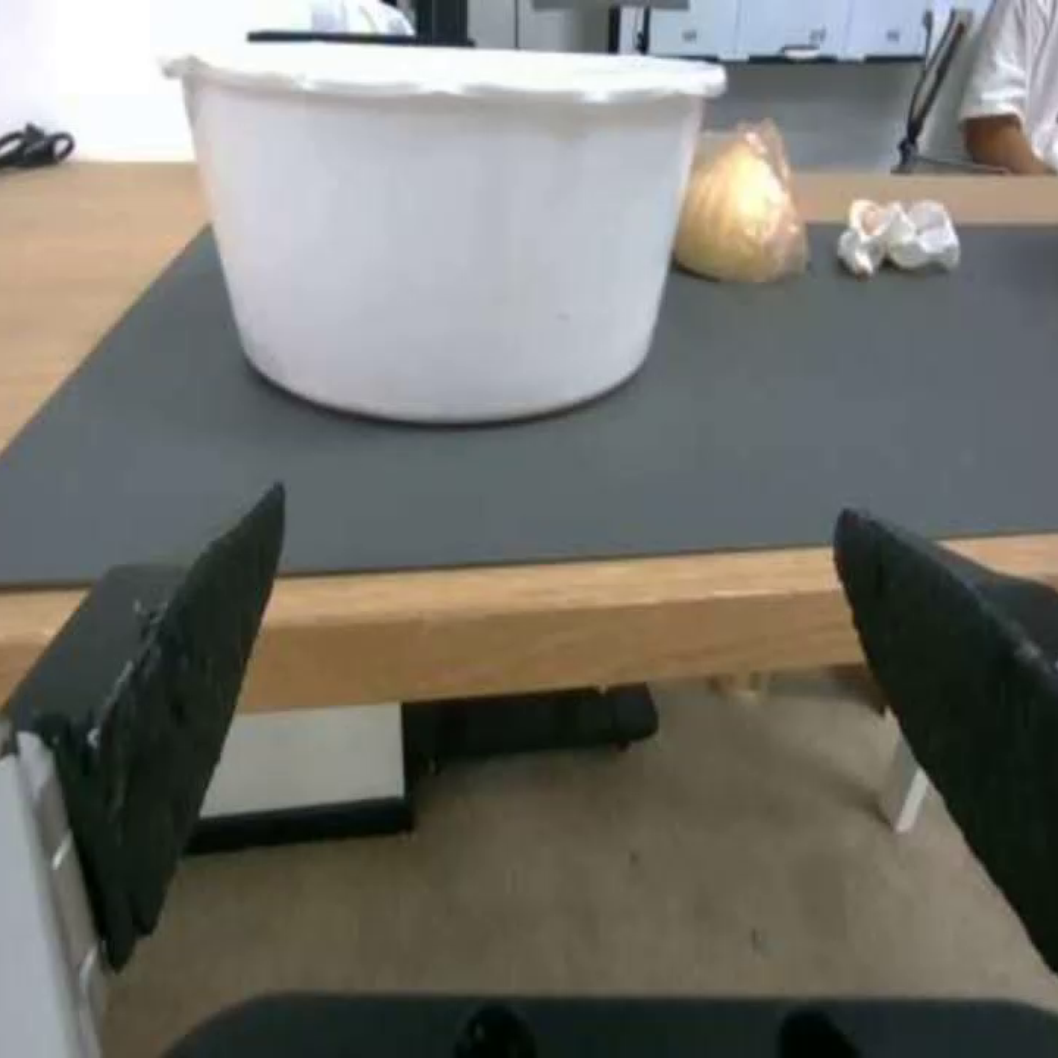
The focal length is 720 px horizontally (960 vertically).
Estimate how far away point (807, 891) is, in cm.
110.6
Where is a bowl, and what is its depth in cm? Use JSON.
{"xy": [445, 234], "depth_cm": 23.3}
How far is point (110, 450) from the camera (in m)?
0.259
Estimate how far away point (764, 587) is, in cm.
21.8
